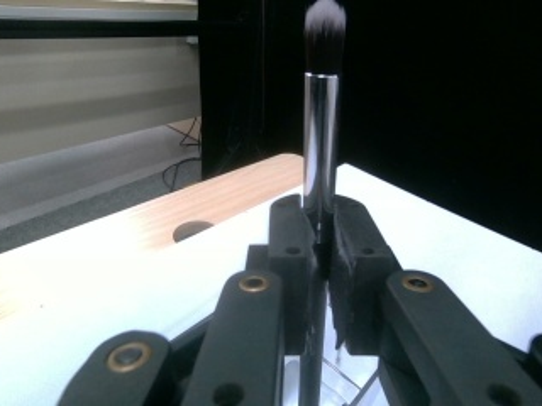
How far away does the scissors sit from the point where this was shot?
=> I don't see the scissors anywhere in the frame.
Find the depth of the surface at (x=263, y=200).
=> 45.3 cm
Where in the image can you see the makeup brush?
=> (x=320, y=127)
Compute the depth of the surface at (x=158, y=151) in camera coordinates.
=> 195.9 cm
